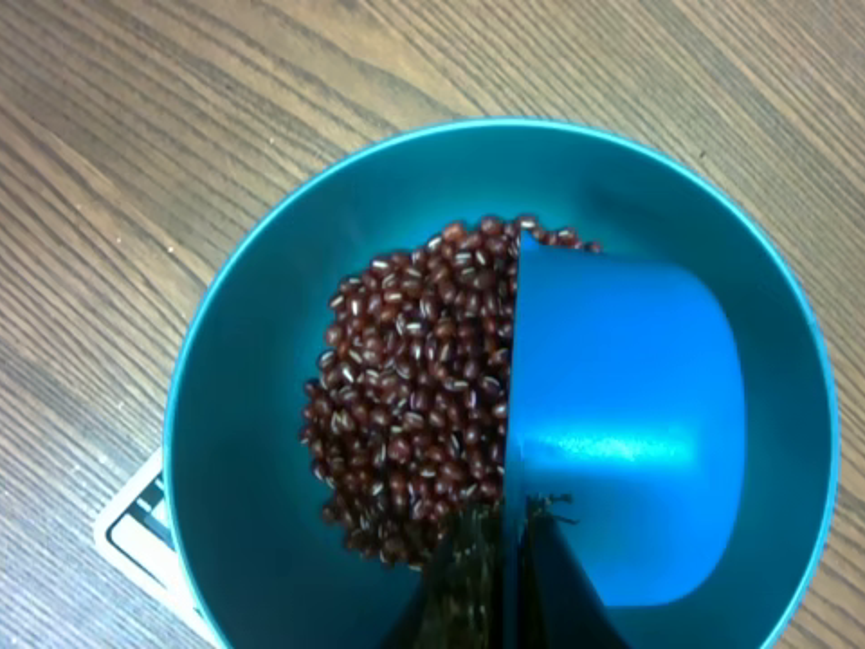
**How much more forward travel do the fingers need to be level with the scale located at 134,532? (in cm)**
In the pointing direction, the distance still to close between the jaws and the scale located at 134,532 is 9.3 cm.

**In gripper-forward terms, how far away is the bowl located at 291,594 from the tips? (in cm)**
The forward offset of the bowl located at 291,594 from the gripper's fingertips along the gripper's pointing direction is 4.6 cm.

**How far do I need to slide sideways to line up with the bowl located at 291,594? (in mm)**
I need to move sideways to line up with the bowl located at 291,594, and the move is 65 mm to the left.

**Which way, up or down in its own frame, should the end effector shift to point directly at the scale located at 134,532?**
In the gripper frame, the vertical direction toward the scale located at 134,532 is down.

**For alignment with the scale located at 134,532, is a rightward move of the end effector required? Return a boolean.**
False

